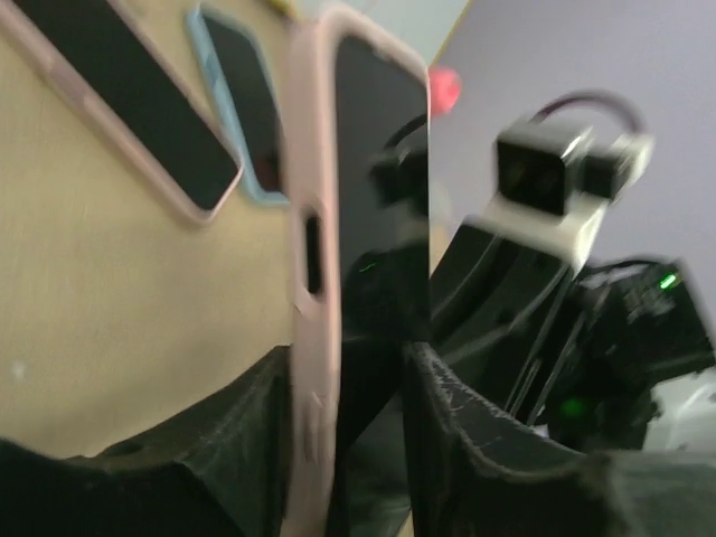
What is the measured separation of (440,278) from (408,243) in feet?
0.28

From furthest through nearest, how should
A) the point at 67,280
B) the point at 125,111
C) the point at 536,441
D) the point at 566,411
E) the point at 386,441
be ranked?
the point at 566,411 > the point at 125,111 > the point at 67,280 > the point at 386,441 > the point at 536,441

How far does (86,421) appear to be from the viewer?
20.7cm

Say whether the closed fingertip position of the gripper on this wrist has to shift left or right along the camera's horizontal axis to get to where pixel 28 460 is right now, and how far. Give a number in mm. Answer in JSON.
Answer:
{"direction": "left", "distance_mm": 26}

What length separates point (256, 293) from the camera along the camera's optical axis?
328 mm

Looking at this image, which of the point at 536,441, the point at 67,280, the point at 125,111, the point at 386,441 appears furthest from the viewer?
the point at 125,111

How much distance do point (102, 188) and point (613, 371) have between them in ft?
1.00

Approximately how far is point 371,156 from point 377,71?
0.02 metres

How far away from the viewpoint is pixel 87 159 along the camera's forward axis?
0.25m

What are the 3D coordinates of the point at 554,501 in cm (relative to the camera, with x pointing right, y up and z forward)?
(1.8, -2.1, 4.2)

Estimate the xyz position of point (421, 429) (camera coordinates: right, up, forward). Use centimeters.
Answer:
(1.5, -3.8, 11.2)

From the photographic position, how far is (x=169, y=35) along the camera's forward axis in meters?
0.33

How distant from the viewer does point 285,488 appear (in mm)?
123

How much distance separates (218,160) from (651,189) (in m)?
0.59

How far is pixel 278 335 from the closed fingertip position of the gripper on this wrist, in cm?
19.3

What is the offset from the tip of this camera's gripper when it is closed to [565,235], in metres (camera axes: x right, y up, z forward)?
(0.102, 0.042, 0.081)

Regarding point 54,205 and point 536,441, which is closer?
point 536,441

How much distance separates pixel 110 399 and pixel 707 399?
0.34 meters

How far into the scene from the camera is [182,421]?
3.47 inches

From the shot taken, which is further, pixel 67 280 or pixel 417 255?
pixel 67 280

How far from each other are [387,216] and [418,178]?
2.2cm

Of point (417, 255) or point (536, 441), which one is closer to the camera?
point (536, 441)

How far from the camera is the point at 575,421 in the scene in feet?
1.01

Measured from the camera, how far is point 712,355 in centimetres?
26.3

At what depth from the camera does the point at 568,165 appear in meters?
0.22

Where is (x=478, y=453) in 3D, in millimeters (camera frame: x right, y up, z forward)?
(17, -26, 66)

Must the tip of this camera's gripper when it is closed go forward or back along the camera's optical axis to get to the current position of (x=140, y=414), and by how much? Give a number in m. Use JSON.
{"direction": "forward", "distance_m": 0.081}
